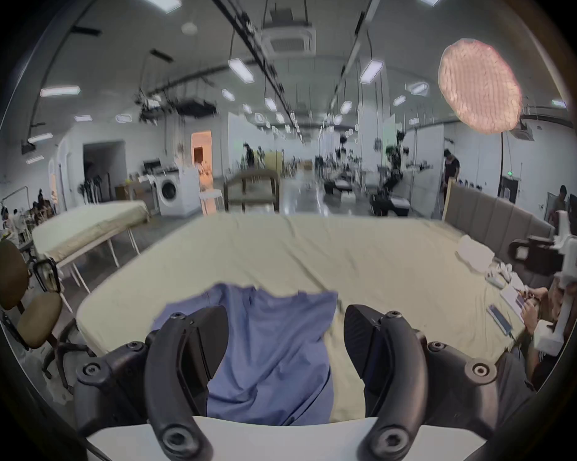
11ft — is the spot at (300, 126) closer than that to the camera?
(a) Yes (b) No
(b)
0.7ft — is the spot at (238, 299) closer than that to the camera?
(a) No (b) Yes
(a)
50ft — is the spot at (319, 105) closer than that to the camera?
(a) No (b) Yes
(b)
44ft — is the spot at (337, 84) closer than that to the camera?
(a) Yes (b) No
(a)
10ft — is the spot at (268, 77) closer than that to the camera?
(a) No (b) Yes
(a)
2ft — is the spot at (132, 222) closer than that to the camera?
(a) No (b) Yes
(a)
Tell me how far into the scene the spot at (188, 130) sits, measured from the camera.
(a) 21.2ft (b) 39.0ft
(a)
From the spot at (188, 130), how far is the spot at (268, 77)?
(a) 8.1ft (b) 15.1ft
(b)
